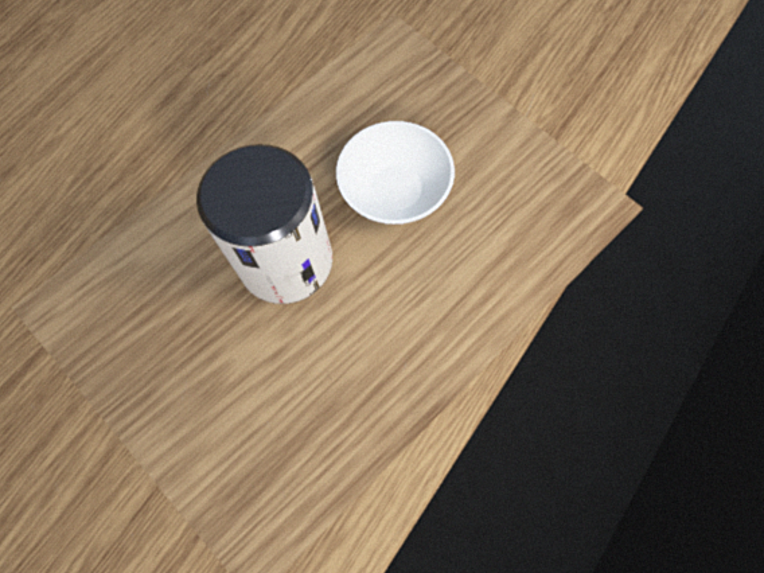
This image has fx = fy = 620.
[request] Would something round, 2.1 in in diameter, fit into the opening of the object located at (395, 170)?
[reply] Yes
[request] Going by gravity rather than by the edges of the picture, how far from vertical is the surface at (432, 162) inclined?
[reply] 46°
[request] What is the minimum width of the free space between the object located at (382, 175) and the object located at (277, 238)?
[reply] 1.0 in
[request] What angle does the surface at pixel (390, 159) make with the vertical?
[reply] 56°
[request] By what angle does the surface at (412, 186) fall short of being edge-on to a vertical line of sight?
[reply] 90°
